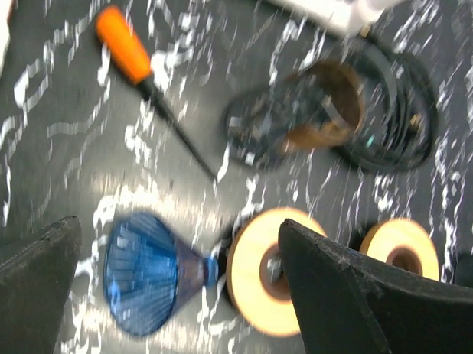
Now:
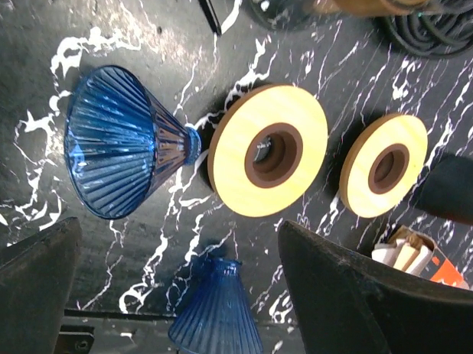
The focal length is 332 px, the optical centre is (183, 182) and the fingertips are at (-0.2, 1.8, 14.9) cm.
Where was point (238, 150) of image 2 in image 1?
[251, 269]
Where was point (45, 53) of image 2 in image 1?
[88, 212]
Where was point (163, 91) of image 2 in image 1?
[179, 230]
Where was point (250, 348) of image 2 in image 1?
out of view
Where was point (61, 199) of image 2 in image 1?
[101, 336]
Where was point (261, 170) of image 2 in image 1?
[279, 287]
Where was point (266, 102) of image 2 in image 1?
[266, 224]
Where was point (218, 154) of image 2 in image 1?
[234, 275]
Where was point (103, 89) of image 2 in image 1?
[133, 229]
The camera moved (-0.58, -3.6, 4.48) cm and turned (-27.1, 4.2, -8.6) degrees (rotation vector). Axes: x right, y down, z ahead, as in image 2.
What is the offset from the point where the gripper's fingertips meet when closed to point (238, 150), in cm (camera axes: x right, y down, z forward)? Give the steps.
In image 1: (251, 269)
Lens distortion: small
With the camera's turn undone = (251, 269) rotated by (27.1, -4.2, 8.6) degrees = (223, 117)
Disparity in y = 117 - 150 = -33 px
Pixels from centre = 117 - 182 = -65 px
Depth = (focal length · move down - pixels from centre · move ahead) / disparity = (332 · (-3.6) - (-65) · 4.48) / (-33) = (-1195.2 - (-291.2)) / (-33) = -904 / (-33) = 27.4 cm
Right of the camera = (x - centre x) · depth / focal length = (238 - 183) · 27.4 / 332 = 4.5 cm
Down from the camera = (y - centre y) · depth / focal length = (150 - 182) · 27.4 / 332 = -2.6 cm
From the fingertips = (right, down, depth) - fingertips = (4.5, -2.6, 27.4) - (-0.2, 1.8, 14.9) = (4.7, -4.4, 12.5) cm
Between the fingers? no
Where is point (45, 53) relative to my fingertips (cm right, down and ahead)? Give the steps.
In image 1: (88, 212)
Lens distortion: small, but the parallax is too slight for a reliable depth
Estimated depth ≈ 21.4 cm
Right of the camera ≈ -9.0 cm
Down from the camera ≈ -8.5 cm
From the fingertips = (right, down, depth) - fingertips = (-9.0, -8.5, 21.4) - (-0.2, 1.8, 14.9) = (-8.8, -10.3, 6.5) cm
Between the fingers? no
